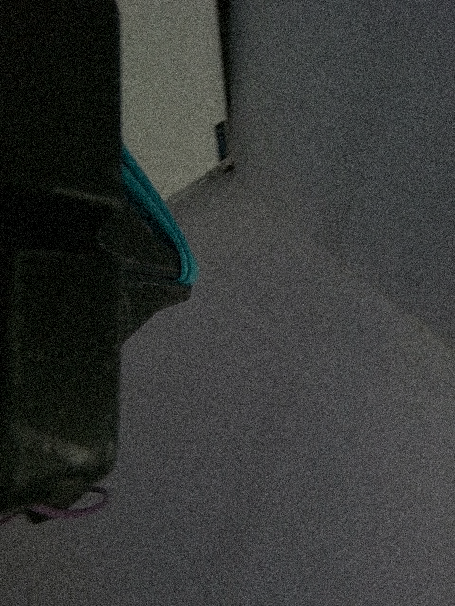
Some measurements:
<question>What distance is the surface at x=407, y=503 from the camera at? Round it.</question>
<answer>The surface at x=407, y=503 appears at a camera distance of 0.63 meters.</answer>
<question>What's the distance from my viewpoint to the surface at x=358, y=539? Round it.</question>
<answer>The z-distance from the camera to the surface at x=358, y=539 is 0.61 meters.</answer>
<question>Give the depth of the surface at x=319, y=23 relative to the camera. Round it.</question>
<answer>The surface at x=319, y=23 lies at roughly 0.56 meters from the camera.</answer>
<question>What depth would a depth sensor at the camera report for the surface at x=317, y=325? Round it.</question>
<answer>From where the picture was taken, the surface at x=317, y=325 is about 0.80 meters away.</answer>
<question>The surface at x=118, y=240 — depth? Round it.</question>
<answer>The camera depth at the surface at x=118, y=240 is 0.08 meters.</answer>
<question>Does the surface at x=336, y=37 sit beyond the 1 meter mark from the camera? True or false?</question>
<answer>False.</answer>
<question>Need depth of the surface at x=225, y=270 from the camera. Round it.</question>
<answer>The surface at x=225, y=270 lies at roughly 0.89 meters from the camera.</answer>
